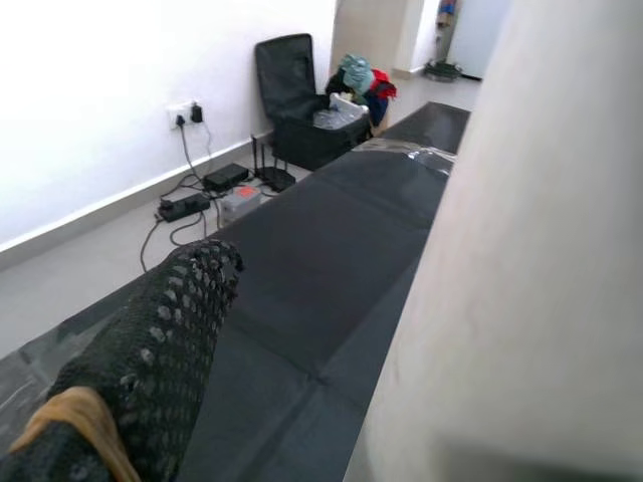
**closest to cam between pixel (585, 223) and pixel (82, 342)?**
Pixel (585, 223)

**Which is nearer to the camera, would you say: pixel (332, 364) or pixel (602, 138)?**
Pixel (602, 138)

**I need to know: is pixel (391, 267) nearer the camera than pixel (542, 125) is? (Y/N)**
N

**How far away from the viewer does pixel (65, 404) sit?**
About 60 millimeters

